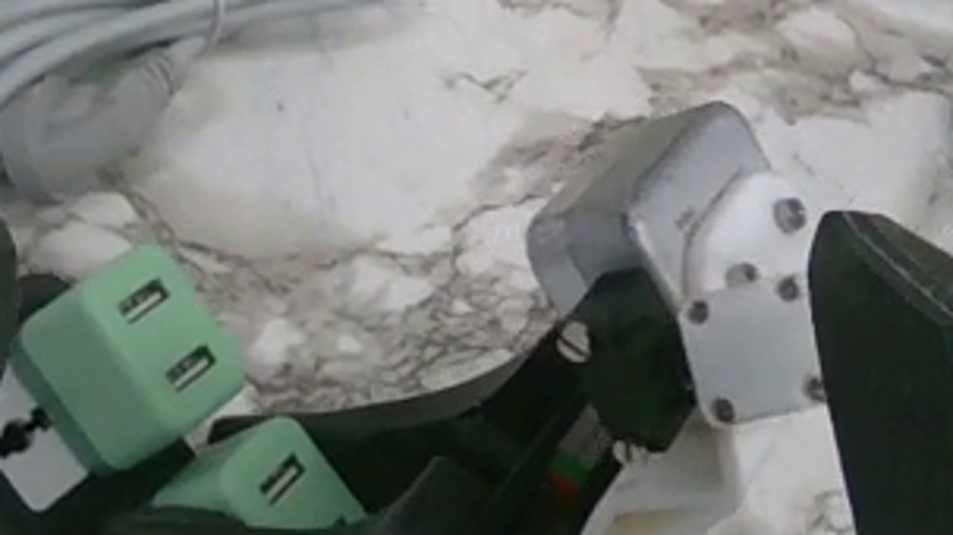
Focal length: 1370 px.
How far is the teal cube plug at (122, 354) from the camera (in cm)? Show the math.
Physical size ~ 3.9 cm
Opposite edges: (75, 287), (181, 436)
Size in the image = sqrt((181 - 75)**2 + (436 - 287)**2) = 183 px
Depth = focal length * physical size / size in the image = 1370 * 3.9 / 183 = 29.2 cm
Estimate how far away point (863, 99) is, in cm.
56.6
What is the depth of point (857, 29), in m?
0.582
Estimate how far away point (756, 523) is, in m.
0.454
